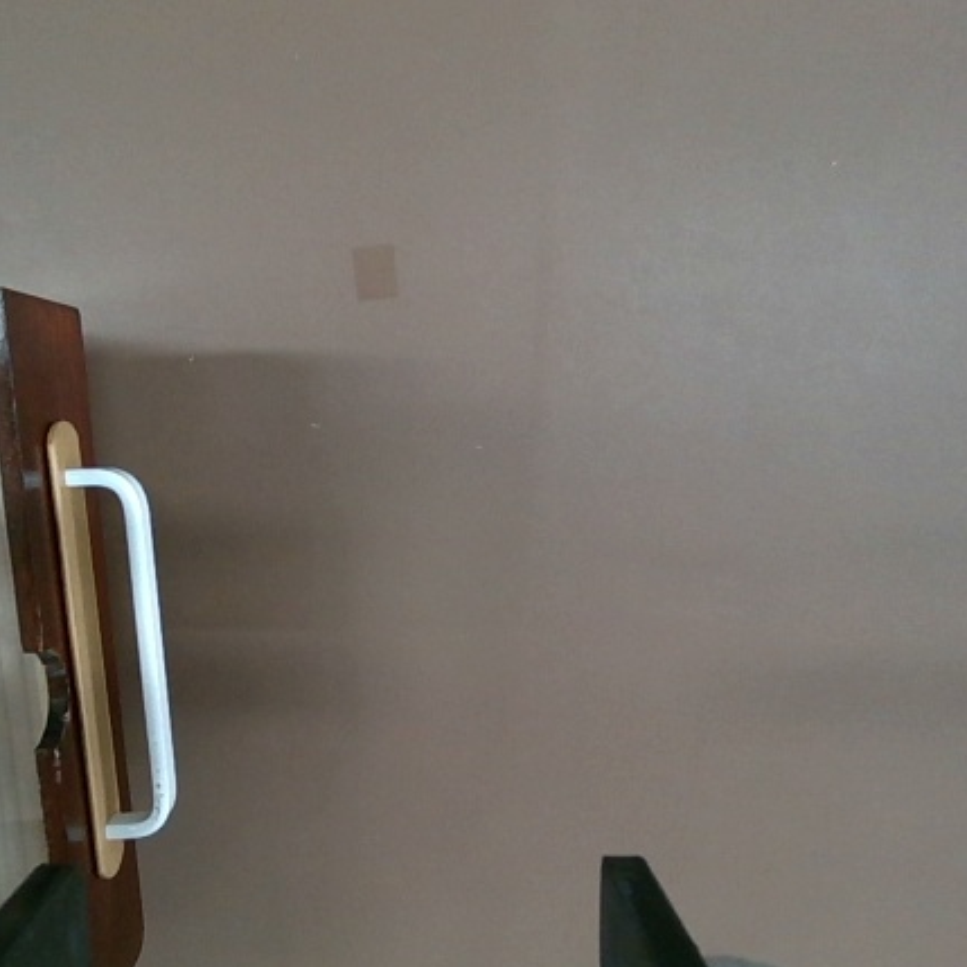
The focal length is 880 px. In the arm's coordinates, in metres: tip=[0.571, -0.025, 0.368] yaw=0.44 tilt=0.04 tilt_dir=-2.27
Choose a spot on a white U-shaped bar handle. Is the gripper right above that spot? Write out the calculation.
White U-shaped bar handle: pixel (131, 826)
Where the gripper would land: (399, 528)
Error right in the image ≈ -0.115 m
Error up in the image ≈ -0.110 m
Image right, in the arm's axes = (cos(yaw), sin(yaw)) = (cos(0.44), sin(0.44)) = (0.905, 0.426)
Image up, in the arm's axes = (-sin(yaw), cos(yaw)) = (-0.426, 0.905)
Move = error right * image right + error up * image up = -0.115 * (0.905, 0.426) + (-0.110) * (-0.426, 0.905) = (-0.057, -0.149) m
New position = tip + move = (0.571, -0.025) + (-0.057, -0.149) = (0.514, -0.174) m
Length of the move = sqrt((-0.057)^2 + (-0.149)^2) = 0.160 m
Lined up (within 0.02 m)? 0.160 >= 0.02, so no
